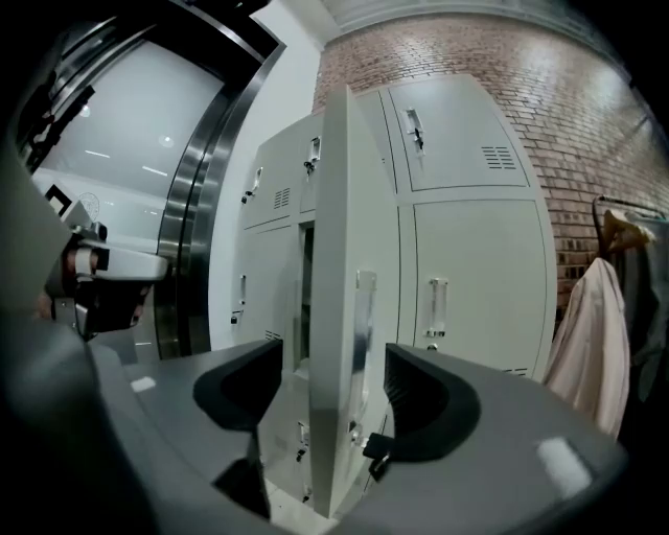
Seen from the camera, the spot at pixel (463, 145) lies at a depth of 8.2 inches.
